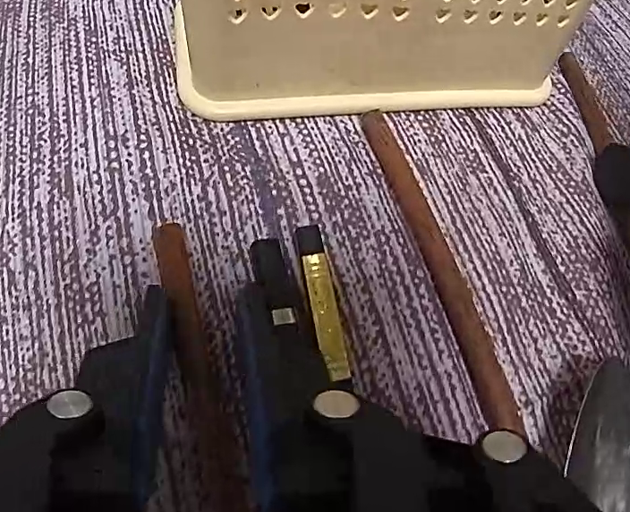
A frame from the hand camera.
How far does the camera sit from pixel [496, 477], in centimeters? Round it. 7
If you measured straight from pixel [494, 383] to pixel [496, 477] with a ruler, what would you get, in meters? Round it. 0.07
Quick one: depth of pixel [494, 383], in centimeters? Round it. 13
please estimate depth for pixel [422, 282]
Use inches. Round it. 6
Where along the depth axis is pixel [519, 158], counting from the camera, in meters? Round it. 0.17
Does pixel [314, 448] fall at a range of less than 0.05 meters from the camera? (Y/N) N
